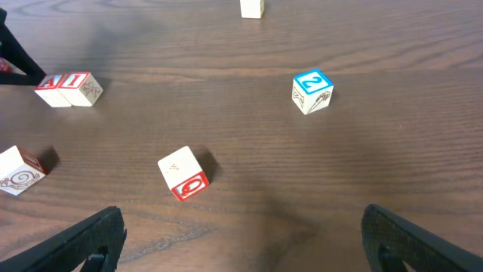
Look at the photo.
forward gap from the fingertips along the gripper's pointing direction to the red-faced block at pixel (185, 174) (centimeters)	10.0
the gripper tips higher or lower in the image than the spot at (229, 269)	higher
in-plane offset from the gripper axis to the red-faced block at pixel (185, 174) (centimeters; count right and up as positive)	-4.6, -4.3
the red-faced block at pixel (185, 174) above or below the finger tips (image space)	above
